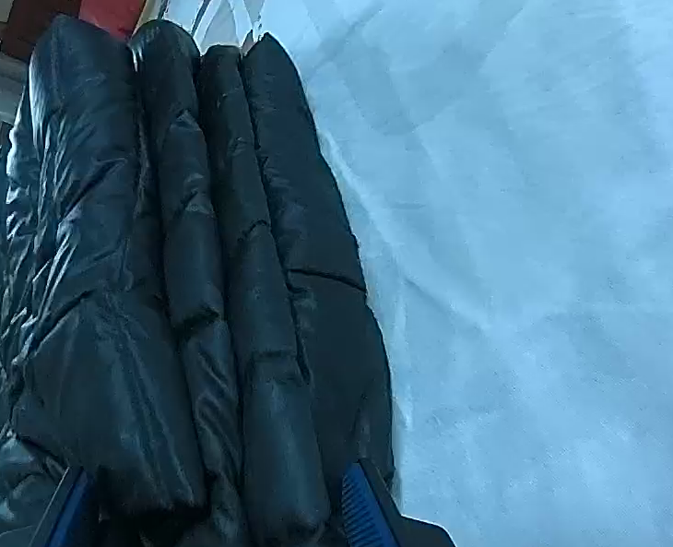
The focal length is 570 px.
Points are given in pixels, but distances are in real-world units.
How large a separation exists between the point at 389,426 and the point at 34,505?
0.288ft

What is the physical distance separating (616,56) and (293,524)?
0.120 m

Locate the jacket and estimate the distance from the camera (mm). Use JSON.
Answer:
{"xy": [194, 363], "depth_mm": 124}

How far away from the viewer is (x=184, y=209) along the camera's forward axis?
15.1 centimetres

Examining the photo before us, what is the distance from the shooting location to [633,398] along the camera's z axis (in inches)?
3.54

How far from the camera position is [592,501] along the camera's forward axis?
0.295ft

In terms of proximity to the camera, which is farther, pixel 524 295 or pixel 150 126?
pixel 150 126

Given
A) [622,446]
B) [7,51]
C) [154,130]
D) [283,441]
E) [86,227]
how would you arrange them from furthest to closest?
[7,51] > [154,130] > [86,227] > [283,441] > [622,446]

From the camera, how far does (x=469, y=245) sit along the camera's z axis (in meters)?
0.138

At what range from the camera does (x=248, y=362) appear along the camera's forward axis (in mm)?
127

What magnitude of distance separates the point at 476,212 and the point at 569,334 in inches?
1.70

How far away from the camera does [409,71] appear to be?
0.180 metres

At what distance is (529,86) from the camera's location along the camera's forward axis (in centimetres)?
13.2

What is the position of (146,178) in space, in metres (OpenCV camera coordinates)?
(-0.054, -0.028, 0.157)

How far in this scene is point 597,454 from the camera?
93 millimetres

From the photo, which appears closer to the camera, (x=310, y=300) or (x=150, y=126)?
(x=310, y=300)

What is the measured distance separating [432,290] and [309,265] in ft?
0.108

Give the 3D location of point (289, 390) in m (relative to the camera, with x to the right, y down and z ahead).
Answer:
(-0.010, 0.025, 0.122)
